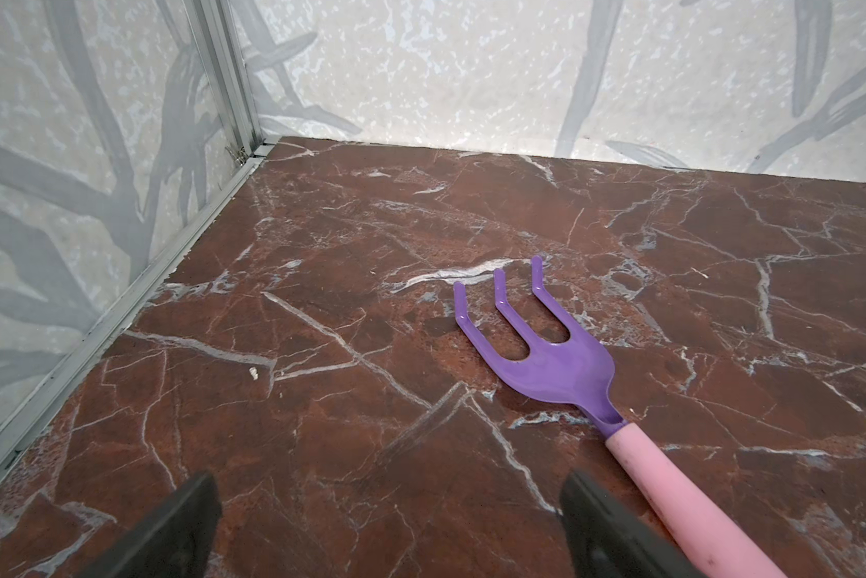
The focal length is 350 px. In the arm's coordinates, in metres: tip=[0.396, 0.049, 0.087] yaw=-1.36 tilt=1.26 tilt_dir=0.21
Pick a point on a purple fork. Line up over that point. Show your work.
Purple fork: pixel (565, 373)
Spot straight below the gripper: (387, 560)
Gap right in the image: about 0.100 m
Gap up in the image: about 0.078 m
Image right, in the arm's axes = (cos(yaw), sin(yaw)) = (cos(-1.36), sin(-1.36)) = (0.209, -0.978)
Image up, in the arm's axes = (-sin(yaw), cos(yaw)) = (0.978, 0.209)
Move = gap right * image right + gap up * image up = 0.100 * (0.209, -0.978) + 0.078 * (0.978, 0.209) = (0.097, -0.081) m
New position = tip + move = (0.396, 0.049) + (0.097, -0.081) = (0.493, -0.032) m
Length of the move = sqrt(0.097^2 + (-0.081)^2) = 0.126 m
Lined up before moving (within 0.02 m)? 0.126 >= 0.02, so no
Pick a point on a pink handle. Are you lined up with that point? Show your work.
Pink handle: pixel (720, 549)
Spot straight below the gripper: (387, 560)
Gap right in the image: about 0.130 m
Gap up in the image: about -0.001 m
Image right, in the arm's axes = (cos(yaw), sin(yaw)) = (cos(-1.36), sin(-1.36)) = (0.209, -0.978)
Image up, in the arm's axes = (-sin(yaw), cos(yaw)) = (0.978, 0.209)
Move = gap right * image right + gap up * image up = 0.130 * (0.209, -0.978) + (-0.001) * (0.978, 0.209) = (0.026, -0.127) m
New position = tip + move = (0.396, 0.049) + (0.026, -0.127) = (0.422, -0.078) m
Length of the move = sqrt(0.026^2 + (-0.127)^2) = 0.130 m
Lined up (within 0.02 m)? 0.130 >= 0.02, so no
